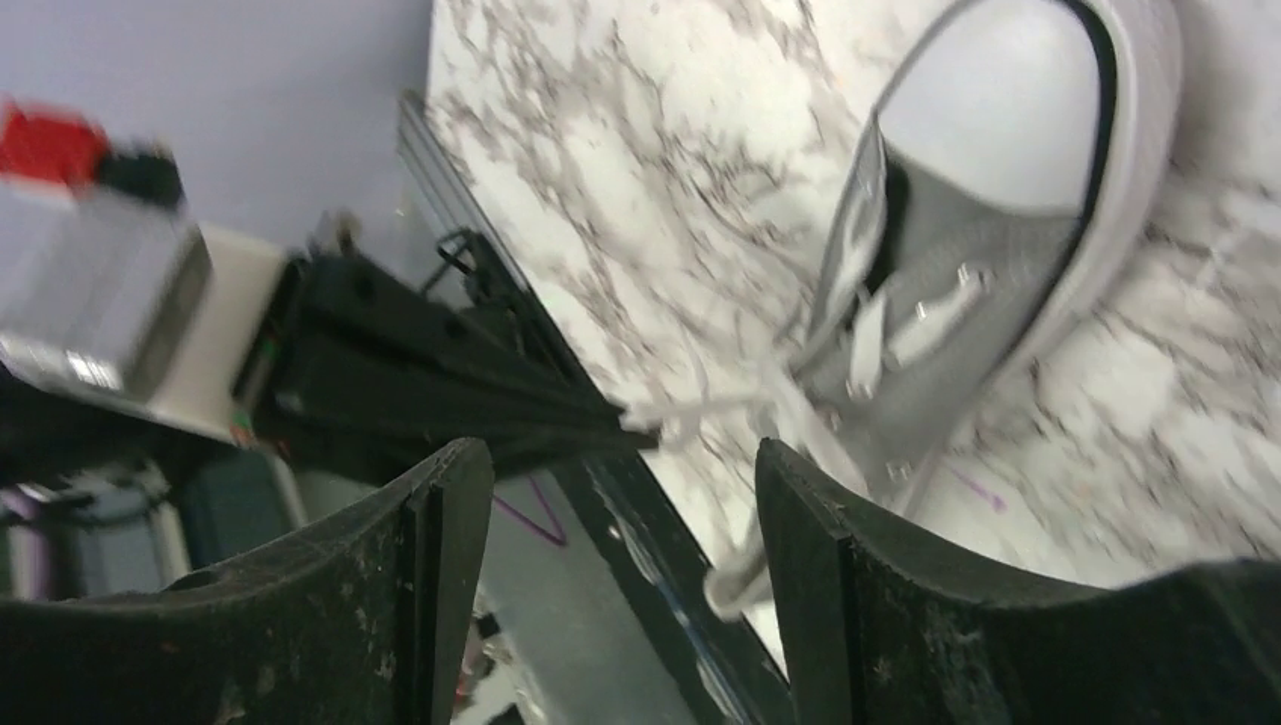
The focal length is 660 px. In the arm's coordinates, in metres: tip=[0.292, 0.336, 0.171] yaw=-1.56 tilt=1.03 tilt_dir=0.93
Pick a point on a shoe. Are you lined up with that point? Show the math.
Shoe: pixel (1011, 157)
Spot straight below the gripper: (883, 361)
Offset right in the picture ≈ 0.025 m
Offset up in the picture ≈ 0.061 m
Picture right, in the arm's axes = (cos(yaw), sin(yaw)) = (cos(-1.56), sin(-1.56)) = (0.011, -1.000)
Picture up, in the arm's axes = (-sin(yaw), cos(yaw)) = (1.000, 0.011)
Move = offset right * picture right + offset up * picture up = 0.025 * (0.011, -1.000) + 0.061 * (1.000, 0.011) = (0.061, -0.024) m
Goal = tip + move = (0.292, 0.336) + (0.061, -0.024) = (0.353, 0.312) m
Distance to move = sqrt(0.061^2 + (-0.024)^2) = 0.066 m
Lined up (within 0.02 m)? 0.066 >= 0.02, so no
